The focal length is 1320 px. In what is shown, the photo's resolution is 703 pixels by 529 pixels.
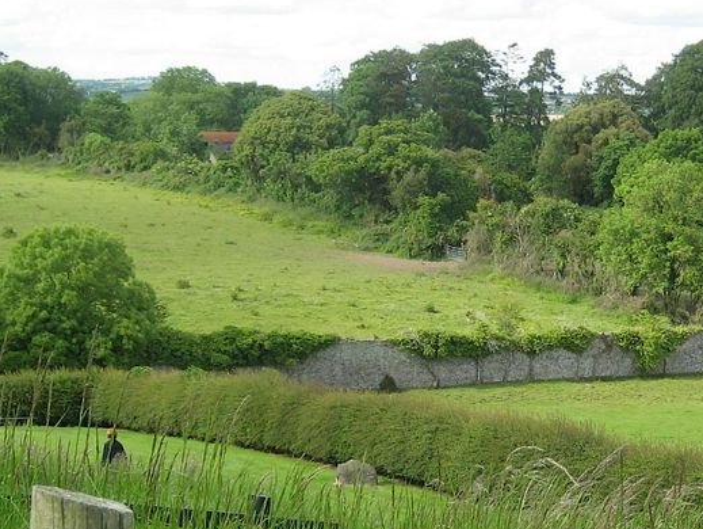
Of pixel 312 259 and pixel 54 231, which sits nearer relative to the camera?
pixel 54 231

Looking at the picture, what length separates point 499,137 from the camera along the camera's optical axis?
74650 mm

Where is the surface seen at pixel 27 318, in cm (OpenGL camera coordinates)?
(-821, -143, -3538)

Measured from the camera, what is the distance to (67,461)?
16.9 ft

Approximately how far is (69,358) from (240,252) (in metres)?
20.5

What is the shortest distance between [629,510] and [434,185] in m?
56.9

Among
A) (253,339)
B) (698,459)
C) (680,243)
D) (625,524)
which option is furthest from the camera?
(680,243)

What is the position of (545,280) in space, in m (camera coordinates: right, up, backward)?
(7.81, -0.59, -53.33)

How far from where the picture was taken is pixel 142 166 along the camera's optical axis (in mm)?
70365

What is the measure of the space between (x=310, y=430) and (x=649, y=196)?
111ft

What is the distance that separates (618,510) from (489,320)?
36.5 metres

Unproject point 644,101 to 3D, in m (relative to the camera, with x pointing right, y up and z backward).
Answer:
(16.38, 9.20, -74.15)

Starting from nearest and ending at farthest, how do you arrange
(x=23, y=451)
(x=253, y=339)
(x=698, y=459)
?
1. (x=23, y=451)
2. (x=698, y=459)
3. (x=253, y=339)

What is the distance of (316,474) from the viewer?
5373 mm

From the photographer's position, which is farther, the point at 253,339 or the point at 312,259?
the point at 312,259

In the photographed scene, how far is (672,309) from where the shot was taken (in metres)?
49.9

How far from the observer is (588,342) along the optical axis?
41.1 meters

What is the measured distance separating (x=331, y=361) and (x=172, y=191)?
31.6 metres

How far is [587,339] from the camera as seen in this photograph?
41080 mm

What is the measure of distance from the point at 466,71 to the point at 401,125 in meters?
13.5

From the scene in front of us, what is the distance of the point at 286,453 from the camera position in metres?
23.1

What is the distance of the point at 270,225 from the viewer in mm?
62149

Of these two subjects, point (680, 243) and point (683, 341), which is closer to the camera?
point (683, 341)
